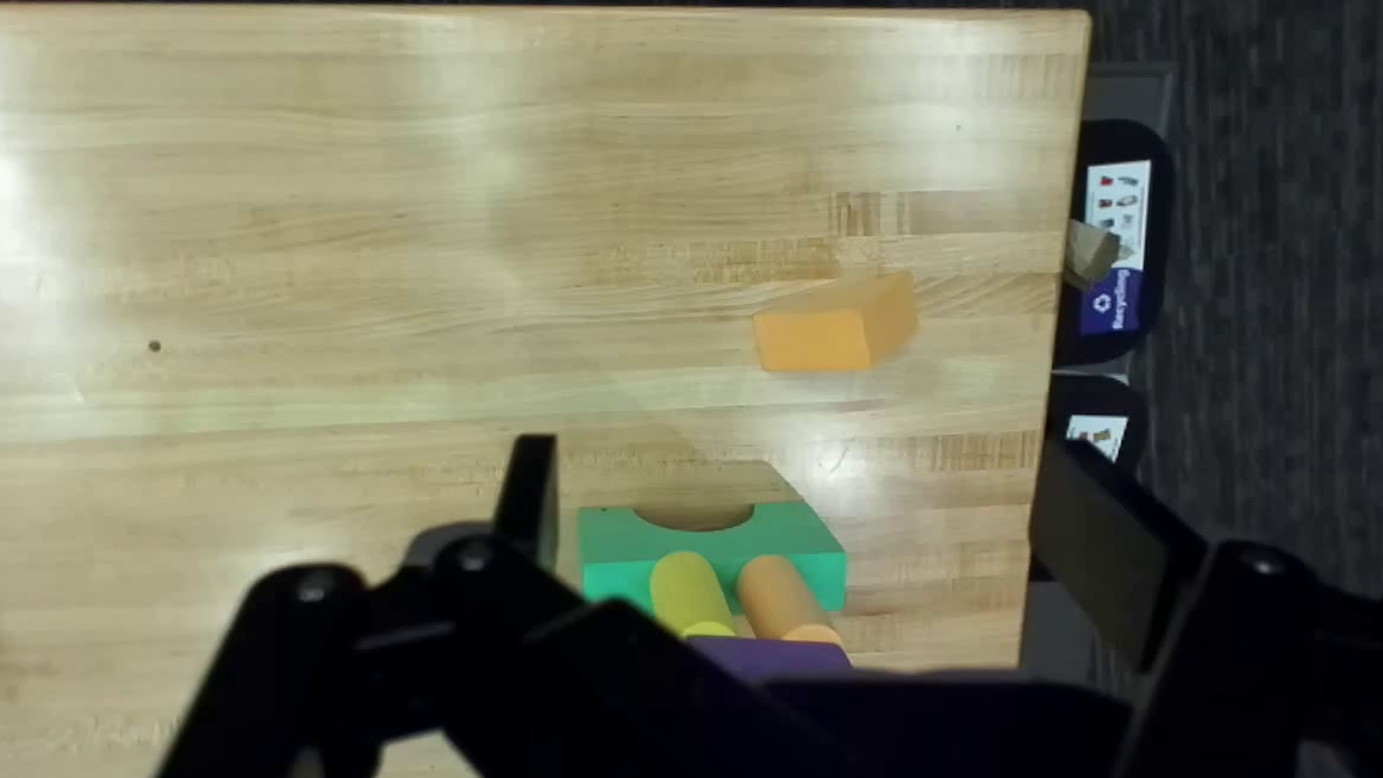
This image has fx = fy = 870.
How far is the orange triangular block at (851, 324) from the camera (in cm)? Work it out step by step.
Real span ≈ 10.0 cm
Edges: (756, 341), (916, 314)
Span in the image = √((916 − 756)² + (341 − 314)²) = 162 px
Depth = focal length × real span / span in the image = 870 × 10.0 / 162 = 53.7 cm
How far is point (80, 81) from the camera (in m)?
0.477
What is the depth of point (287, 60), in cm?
48.6
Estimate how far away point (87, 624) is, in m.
0.562
